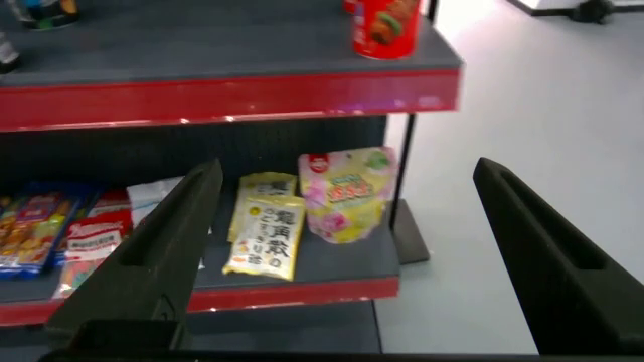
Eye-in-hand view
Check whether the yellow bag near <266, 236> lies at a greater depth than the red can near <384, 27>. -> yes
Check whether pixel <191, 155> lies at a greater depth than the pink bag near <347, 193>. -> yes
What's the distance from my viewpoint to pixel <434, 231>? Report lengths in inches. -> 53.7 inches.
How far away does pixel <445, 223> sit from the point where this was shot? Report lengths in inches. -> Close to 54.8 inches.
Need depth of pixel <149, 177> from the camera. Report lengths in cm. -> The camera is 81.0 centimetres from pixel <149, 177>.
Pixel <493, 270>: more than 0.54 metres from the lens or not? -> yes
